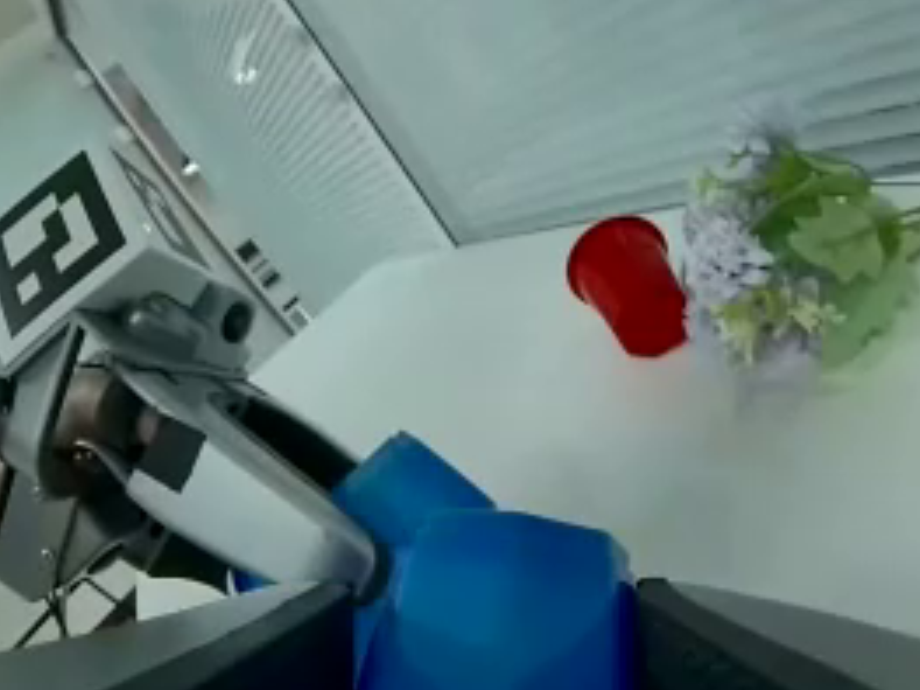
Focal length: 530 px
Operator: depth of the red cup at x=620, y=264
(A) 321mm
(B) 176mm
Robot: (A)
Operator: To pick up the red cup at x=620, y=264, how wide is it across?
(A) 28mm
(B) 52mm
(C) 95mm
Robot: (B)
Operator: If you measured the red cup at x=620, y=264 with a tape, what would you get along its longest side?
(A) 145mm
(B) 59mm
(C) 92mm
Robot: (C)
